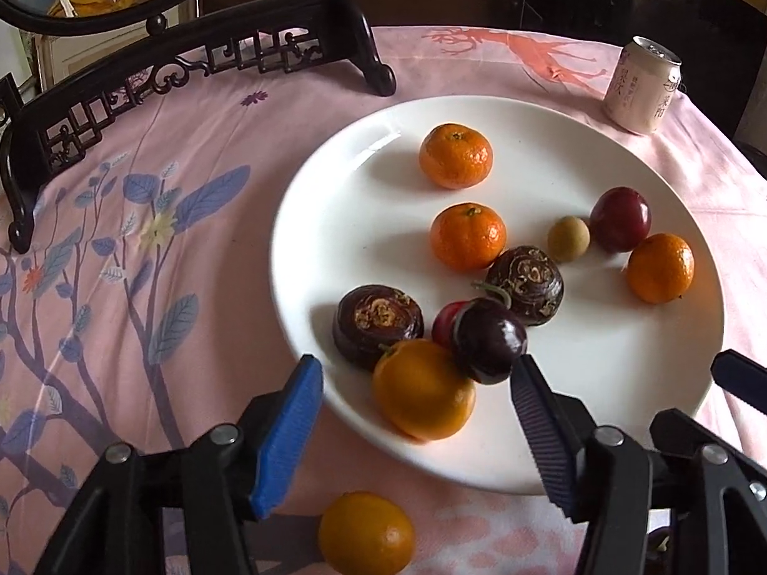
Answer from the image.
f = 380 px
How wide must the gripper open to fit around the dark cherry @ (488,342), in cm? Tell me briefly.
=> Edge to edge, the dark cherry @ (488,342) spans 2.6 cm.
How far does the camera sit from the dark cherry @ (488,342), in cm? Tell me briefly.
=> The dark cherry @ (488,342) lies at roughly 12.3 cm from the camera.
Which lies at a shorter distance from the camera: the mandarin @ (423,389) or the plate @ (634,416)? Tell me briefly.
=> Comparing the mandarin @ (423,389) with the plate @ (634,416), the nearer to the camera is the mandarin.
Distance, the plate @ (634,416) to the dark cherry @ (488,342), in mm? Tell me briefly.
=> The 3D distance between the plate @ (634,416) and the dark cherry @ (488,342) comes to 96 mm.
